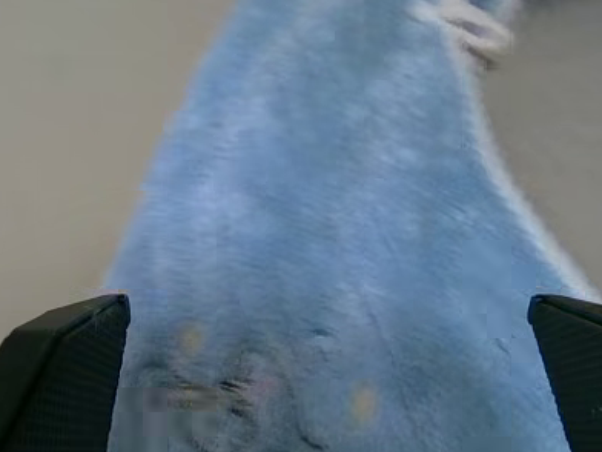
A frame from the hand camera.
Operator: quick check: the point at (37, 339) or the point at (203, 182) closer to cam?
Robot: the point at (37, 339)
Operator: Identify whichever of the point at (163, 268) and the point at (37, 389) lies farther from the camera.
Robot: the point at (163, 268)
Operator: Say the depth of the point at (489, 312).
Robot: 16.6 centimeters
Operator: i need the depth for the point at (401, 299)
Robot: 16.7 centimeters
Operator: I want to know how far the point at (323, 242) is from the camera.
Robot: 17.7 centimeters
Operator: Distance, the point at (37, 389) to the point at (323, 242)?
Robot: 11.7 centimeters
